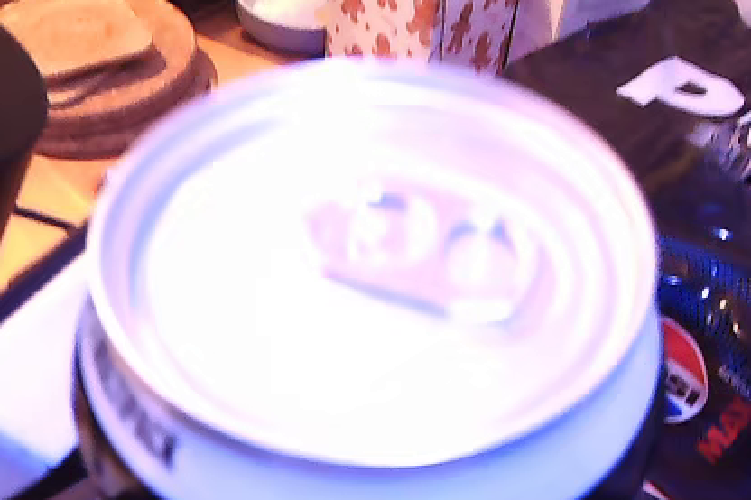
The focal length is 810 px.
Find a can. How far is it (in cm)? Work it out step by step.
Location: (370, 356)
Endpoints: (80, 398), (659, 398)
Size in the image = 659 - 80 = 579 px
Physical size ~ 5.7 cm
Depth = focal length * physical size / size in the image = 810 * 5.7 / 579 = 8.0 cm
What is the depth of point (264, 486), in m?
0.07
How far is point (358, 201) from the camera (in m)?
0.09
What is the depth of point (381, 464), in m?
0.07
